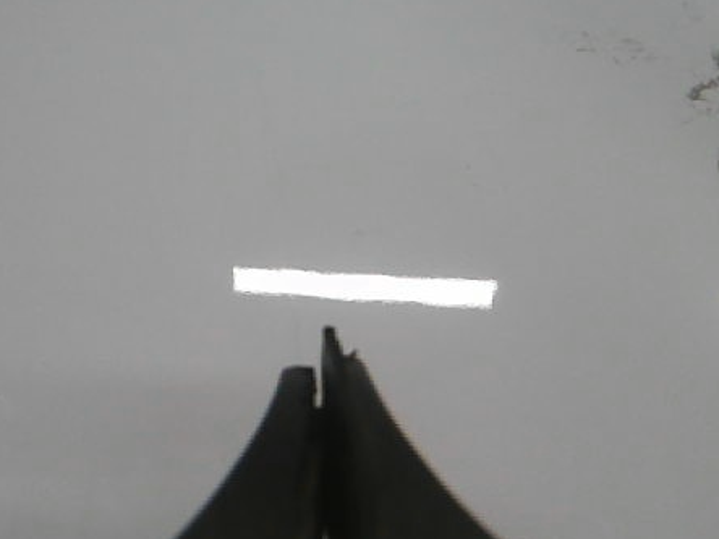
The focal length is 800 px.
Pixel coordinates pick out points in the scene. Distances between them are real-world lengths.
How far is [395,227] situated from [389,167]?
0.03m

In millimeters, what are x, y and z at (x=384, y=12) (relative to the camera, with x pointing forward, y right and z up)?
(352, 11, 115)

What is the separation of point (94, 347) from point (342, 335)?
0.341 feet

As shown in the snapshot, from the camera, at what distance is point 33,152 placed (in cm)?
33.3

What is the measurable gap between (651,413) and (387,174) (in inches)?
5.89

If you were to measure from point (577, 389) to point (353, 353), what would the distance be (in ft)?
0.31

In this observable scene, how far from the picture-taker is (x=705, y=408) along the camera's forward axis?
353 millimetres

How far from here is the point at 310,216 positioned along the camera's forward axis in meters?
0.34

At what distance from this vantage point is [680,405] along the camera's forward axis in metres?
0.35

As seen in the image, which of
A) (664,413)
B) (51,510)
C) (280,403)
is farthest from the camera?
(664,413)

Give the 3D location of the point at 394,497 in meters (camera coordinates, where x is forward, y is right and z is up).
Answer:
(0.080, 0.003, -0.022)

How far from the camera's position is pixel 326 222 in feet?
1.13

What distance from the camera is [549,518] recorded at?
0.34 m

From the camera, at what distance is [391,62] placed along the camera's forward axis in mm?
350

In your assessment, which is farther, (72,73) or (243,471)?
(72,73)

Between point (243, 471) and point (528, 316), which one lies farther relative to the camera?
point (528, 316)

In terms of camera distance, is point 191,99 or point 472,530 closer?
point 472,530

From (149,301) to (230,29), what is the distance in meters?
0.12

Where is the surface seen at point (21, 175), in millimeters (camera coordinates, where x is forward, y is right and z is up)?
(333, -144, 40)

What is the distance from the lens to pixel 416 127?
350 millimetres

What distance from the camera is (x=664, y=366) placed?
1.158ft

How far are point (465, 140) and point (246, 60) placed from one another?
10.3 cm

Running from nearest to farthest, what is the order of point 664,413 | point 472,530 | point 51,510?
1. point 472,530
2. point 51,510
3. point 664,413
